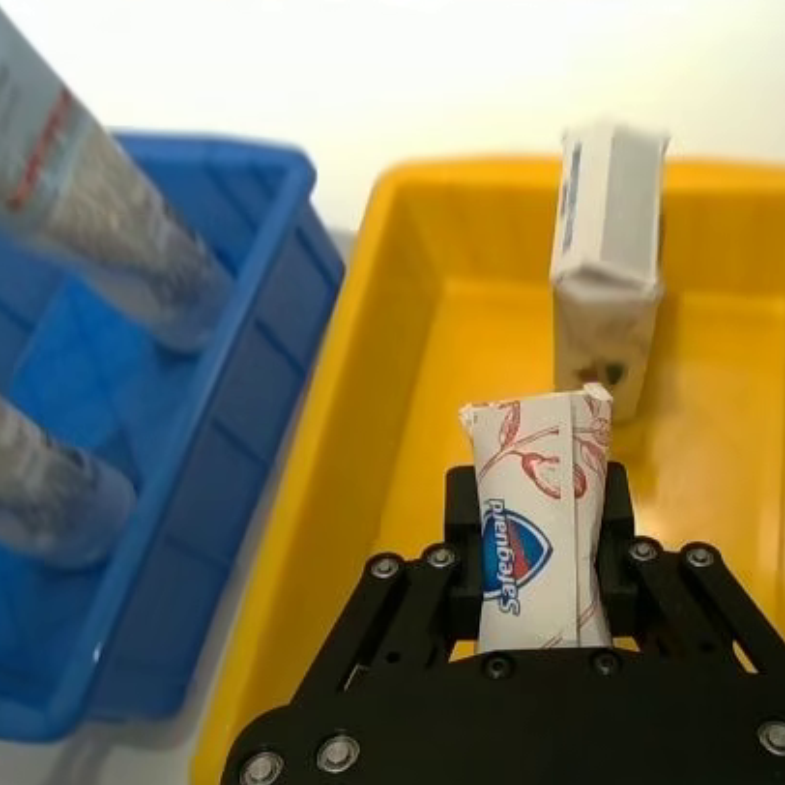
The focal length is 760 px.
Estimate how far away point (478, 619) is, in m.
0.153
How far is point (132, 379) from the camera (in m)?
0.376
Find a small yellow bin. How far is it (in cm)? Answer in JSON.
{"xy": [370, 455], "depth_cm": 30.2}
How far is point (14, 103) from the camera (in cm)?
25.8
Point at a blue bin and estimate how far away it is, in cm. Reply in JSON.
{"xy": [2, 648], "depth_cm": 32.5}
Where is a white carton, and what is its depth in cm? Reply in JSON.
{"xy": [538, 523], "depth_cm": 15.6}
